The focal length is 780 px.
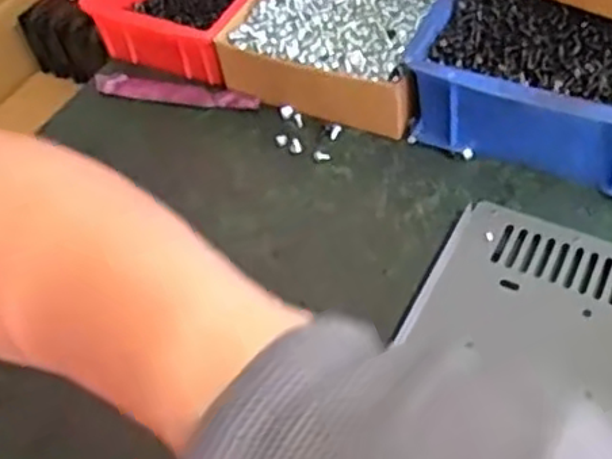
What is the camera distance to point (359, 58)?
59.4 cm

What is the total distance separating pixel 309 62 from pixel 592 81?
0.697ft

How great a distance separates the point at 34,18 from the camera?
971 millimetres

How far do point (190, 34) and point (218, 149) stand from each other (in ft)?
0.305

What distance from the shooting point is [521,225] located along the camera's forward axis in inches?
20.50

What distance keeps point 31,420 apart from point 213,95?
0.905 feet

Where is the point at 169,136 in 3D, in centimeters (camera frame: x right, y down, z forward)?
(-10.8, -7.9, 65.7)

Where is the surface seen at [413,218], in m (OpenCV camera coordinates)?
(0.078, -0.009, 0.553)

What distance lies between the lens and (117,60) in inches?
27.55

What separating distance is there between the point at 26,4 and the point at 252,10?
48.6 cm

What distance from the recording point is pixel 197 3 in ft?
2.382

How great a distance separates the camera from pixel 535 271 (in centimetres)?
49.7

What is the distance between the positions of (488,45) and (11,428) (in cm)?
41.0

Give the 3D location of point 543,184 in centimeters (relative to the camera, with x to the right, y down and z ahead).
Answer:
(17.7, -3.3, 55.6)

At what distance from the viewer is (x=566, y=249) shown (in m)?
0.504

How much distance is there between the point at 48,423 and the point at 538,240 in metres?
0.333

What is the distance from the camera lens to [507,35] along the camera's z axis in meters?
0.572

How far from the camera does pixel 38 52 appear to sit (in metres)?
0.993
